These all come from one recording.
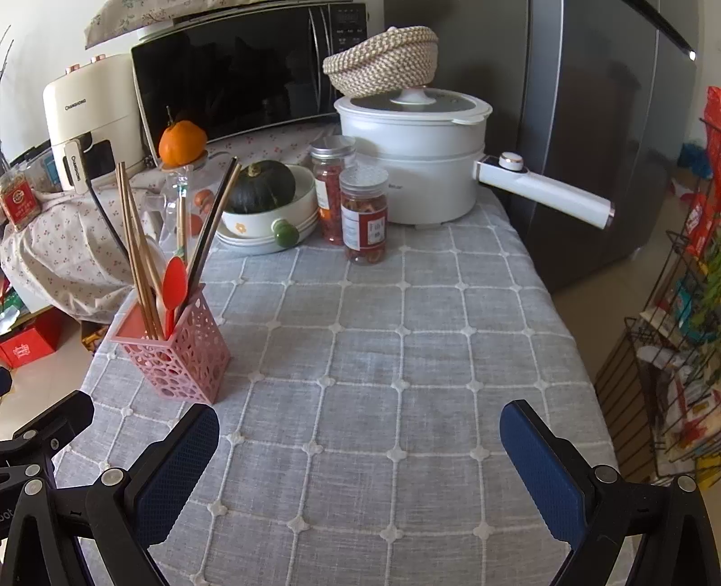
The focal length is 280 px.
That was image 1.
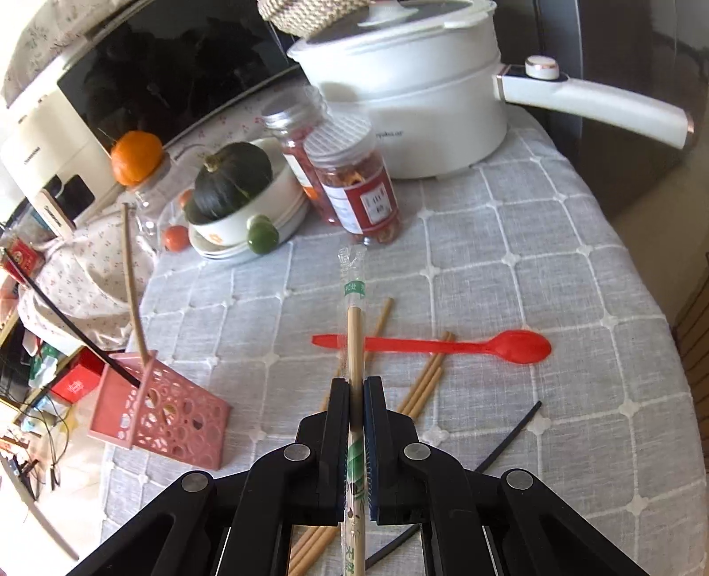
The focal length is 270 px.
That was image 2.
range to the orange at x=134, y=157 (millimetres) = 320
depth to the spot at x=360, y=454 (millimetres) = 113
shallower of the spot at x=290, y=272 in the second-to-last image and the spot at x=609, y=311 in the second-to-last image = spot at x=290, y=272 in the second-to-last image
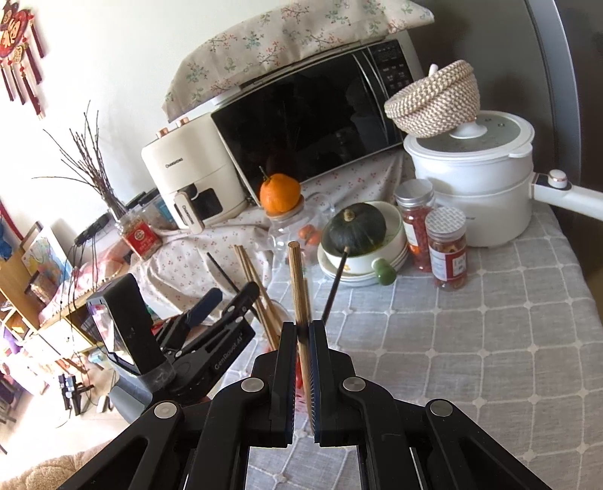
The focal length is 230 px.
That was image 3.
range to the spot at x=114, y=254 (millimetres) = 856
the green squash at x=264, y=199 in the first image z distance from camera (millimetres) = 419
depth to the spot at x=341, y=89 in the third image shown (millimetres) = 517
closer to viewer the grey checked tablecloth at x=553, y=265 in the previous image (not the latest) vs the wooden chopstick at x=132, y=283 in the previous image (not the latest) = wooden chopstick
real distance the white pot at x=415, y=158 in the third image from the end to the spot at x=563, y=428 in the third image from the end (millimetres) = 360
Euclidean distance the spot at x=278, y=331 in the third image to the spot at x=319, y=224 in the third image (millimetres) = 322
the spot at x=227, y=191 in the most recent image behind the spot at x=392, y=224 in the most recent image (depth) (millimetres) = 247
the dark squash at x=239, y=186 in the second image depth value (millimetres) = 316
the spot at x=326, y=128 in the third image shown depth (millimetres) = 571
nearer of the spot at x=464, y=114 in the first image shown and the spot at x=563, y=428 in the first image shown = spot at x=563, y=428 in the first image shown
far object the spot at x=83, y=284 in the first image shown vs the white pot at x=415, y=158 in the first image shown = spot at x=83, y=284 in the first image shown
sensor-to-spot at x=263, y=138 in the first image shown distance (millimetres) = 612
